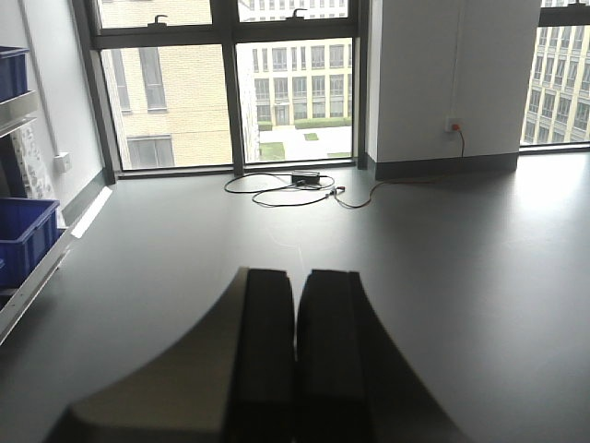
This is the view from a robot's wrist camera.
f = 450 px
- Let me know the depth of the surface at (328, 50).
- 3.16 m
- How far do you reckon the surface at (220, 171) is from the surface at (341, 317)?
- 3.16 m
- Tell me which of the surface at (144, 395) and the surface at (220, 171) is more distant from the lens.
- the surface at (220, 171)
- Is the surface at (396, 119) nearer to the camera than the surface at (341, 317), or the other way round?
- the surface at (341, 317)
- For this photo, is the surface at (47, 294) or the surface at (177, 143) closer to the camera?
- the surface at (47, 294)
